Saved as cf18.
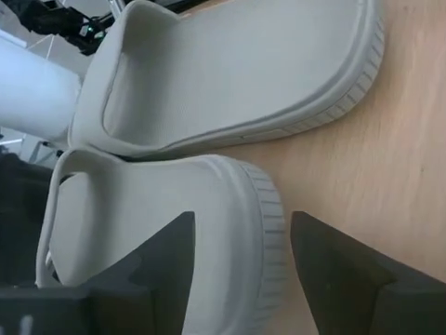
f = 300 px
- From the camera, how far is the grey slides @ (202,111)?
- ~16.9cm
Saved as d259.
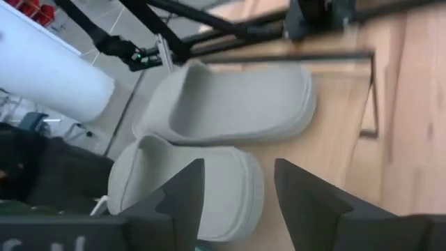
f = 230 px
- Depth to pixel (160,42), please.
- ~60.1cm
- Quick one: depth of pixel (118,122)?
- ~253.5cm
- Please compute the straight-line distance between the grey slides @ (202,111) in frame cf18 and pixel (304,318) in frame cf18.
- ~11.5cm
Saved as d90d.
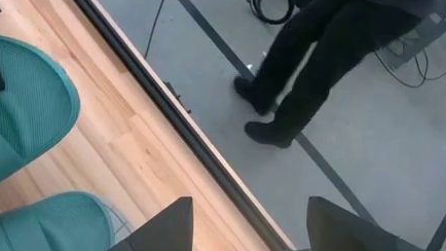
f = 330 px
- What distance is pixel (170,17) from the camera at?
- ~188.0cm
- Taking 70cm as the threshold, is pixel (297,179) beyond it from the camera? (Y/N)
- Y
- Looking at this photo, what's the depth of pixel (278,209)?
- ~157.0cm
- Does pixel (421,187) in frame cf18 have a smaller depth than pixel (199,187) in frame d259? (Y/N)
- N
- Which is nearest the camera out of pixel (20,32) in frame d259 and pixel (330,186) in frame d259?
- pixel (330,186) in frame d259
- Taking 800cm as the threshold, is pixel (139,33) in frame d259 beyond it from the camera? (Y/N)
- N
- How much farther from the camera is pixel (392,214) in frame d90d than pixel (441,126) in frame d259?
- 158.0cm
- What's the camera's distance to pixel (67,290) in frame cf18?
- ~3.5cm
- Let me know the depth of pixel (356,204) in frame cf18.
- ~13.2cm
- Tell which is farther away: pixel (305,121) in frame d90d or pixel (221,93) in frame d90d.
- pixel (221,93) in frame d90d
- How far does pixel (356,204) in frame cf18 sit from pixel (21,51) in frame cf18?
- ~309.8cm
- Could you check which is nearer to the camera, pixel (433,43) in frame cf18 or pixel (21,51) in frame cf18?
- pixel (433,43) in frame cf18
